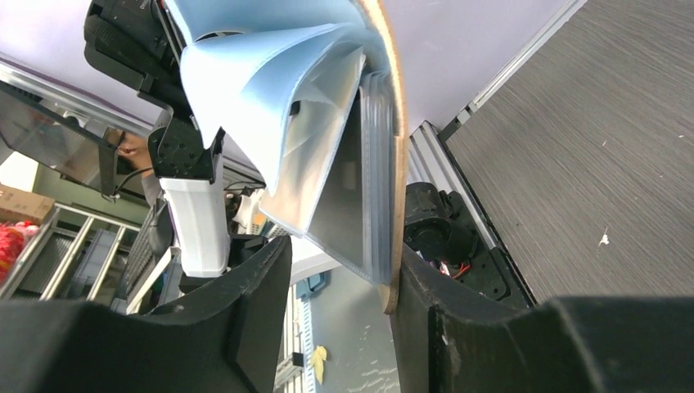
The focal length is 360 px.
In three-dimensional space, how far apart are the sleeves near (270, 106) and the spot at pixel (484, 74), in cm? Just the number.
68
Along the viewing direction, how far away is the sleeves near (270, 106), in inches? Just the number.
4
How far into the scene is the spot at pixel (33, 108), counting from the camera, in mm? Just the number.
488
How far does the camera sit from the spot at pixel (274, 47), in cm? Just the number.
10
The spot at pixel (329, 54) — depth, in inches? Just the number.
4
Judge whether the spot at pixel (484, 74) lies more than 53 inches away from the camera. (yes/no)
no
